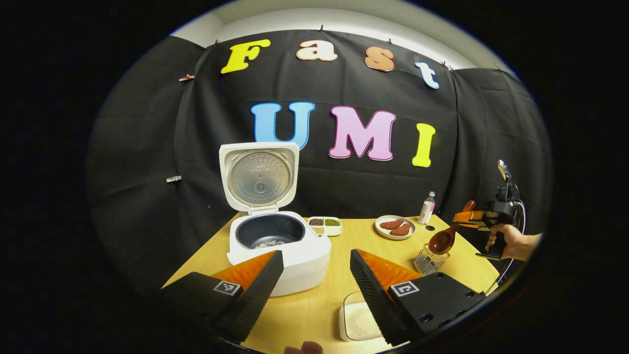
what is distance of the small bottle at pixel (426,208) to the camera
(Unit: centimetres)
Roughly 60.5 centimetres.
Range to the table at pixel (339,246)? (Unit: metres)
The table at pixel (339,246) sits about 0.526 metres away.
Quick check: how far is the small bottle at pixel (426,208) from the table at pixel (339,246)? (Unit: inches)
18.5 inches or so.
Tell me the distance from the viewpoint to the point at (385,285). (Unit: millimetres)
Somewhere near 73 millimetres.
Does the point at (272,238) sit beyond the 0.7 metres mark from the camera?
no
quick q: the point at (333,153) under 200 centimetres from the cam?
yes
